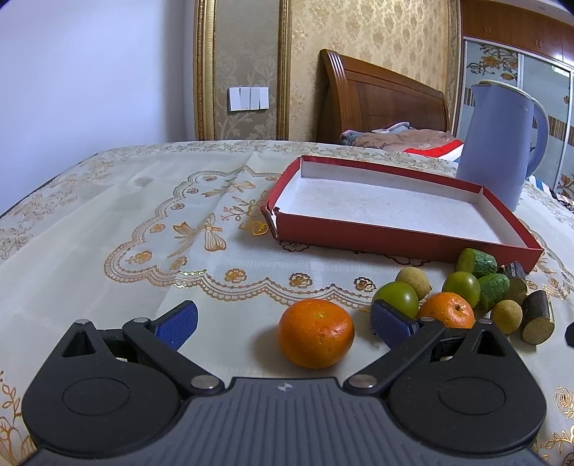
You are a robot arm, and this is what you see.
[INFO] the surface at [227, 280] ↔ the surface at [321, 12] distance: 136.3 cm
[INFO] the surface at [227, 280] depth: 21.1 cm
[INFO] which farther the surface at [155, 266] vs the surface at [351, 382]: the surface at [155, 266]
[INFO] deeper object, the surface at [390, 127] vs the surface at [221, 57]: the surface at [390, 127]
